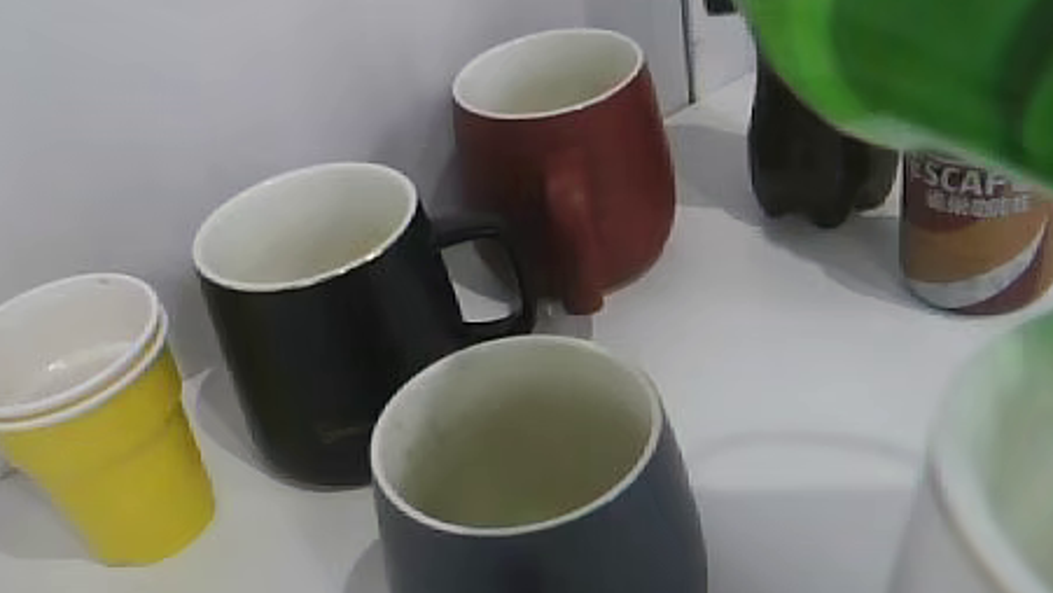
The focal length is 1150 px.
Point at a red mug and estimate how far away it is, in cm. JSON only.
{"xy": [570, 157], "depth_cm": 43.6}
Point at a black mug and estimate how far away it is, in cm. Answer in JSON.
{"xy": [325, 309], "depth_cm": 37.7}
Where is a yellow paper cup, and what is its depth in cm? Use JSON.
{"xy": [87, 412], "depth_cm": 35.8}
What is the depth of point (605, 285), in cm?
47.3
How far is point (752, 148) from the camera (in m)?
0.496
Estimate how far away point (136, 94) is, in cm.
43.4
